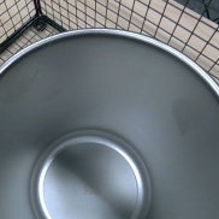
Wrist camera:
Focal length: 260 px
Measured in 3D, the distance from pixel (x=36, y=6) to pixel (x=159, y=7) is 15.0 cm.
The z-distance from the camera to pixel (x=40, y=23) is 31.4 cm.
The distance from pixel (x=59, y=0) to pixel (x=161, y=7) is 12.6 cm.
Seen from the camera, pixel (x=161, y=7) lies at a depth of 33.5 cm.
The z-distance from the camera to pixel (x=193, y=43) is 31.6 cm.
Pixel (x=59, y=0) is at a depth of 30.6 cm.
